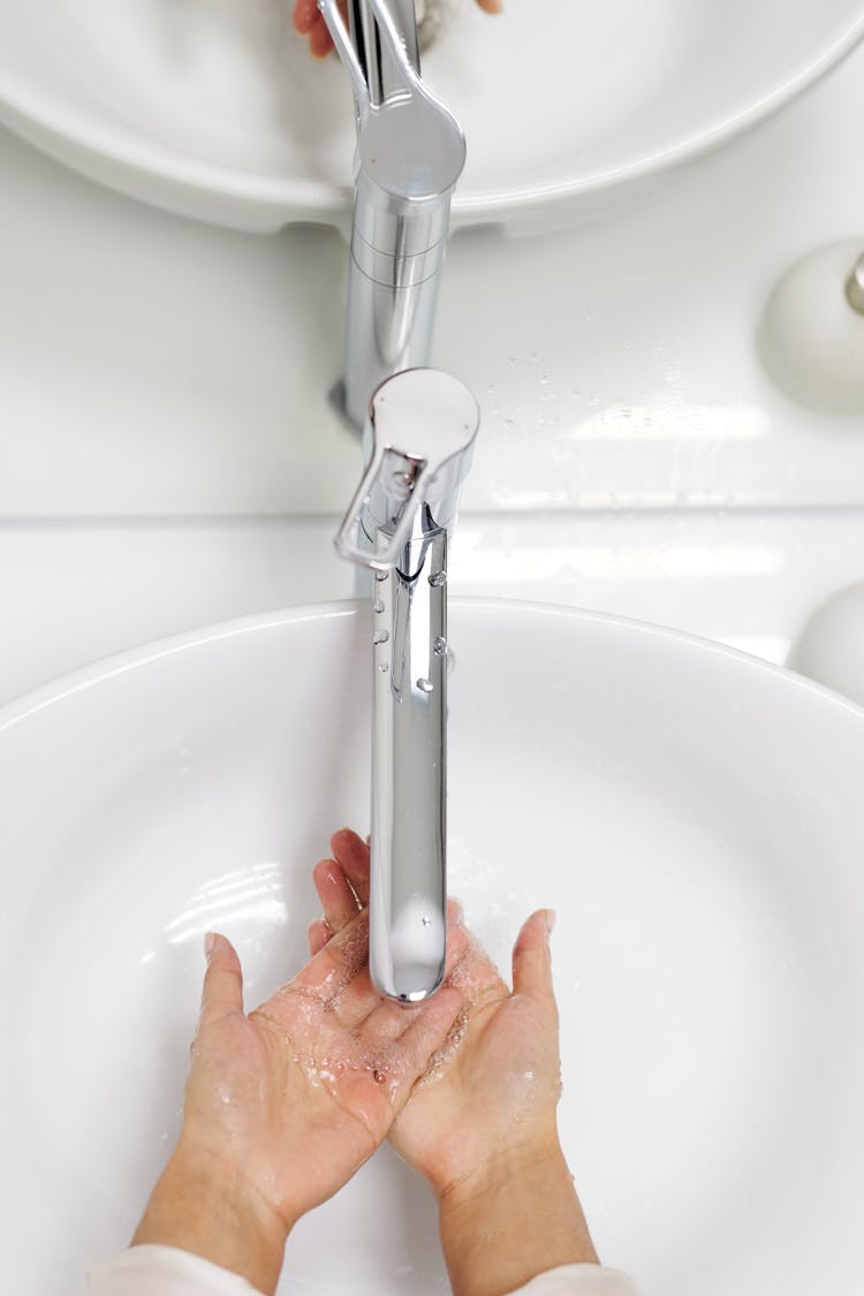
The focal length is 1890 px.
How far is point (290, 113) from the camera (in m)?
0.842
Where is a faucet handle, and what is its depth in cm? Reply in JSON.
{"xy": [409, 465], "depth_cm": 63.3}
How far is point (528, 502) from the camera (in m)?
0.834
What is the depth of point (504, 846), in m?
0.768
